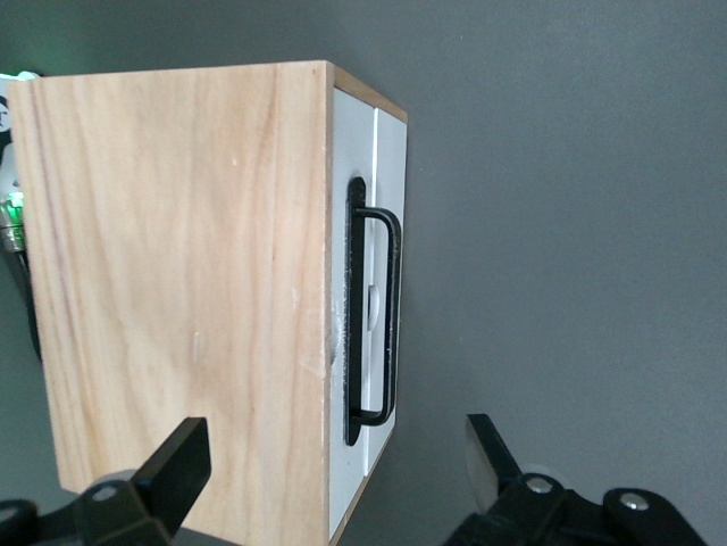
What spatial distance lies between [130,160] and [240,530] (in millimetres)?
284

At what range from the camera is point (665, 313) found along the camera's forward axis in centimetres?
40.5

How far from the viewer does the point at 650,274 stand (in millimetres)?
402

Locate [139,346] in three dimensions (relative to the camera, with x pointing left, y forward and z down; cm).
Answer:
(17.3, 33.2, 5.2)

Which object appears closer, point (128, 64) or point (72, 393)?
point (72, 393)

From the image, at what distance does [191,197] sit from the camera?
0.290 m

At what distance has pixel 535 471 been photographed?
46.2 cm

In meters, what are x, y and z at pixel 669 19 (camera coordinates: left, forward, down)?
(-0.250, 0.361, -0.213)

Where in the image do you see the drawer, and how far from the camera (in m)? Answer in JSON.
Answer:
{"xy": [389, 147], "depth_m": 0.384}

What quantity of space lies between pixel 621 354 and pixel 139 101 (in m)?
0.461

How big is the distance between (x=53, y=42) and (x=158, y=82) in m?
0.417

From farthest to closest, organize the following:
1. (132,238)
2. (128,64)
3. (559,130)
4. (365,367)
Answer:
(128,64) > (559,130) > (365,367) > (132,238)

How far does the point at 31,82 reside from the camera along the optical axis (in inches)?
12.37

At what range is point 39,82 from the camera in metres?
0.312

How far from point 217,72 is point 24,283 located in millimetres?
525

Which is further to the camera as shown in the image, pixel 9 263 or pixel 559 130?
pixel 9 263

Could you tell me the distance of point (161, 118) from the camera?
286mm

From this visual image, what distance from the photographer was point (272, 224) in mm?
275
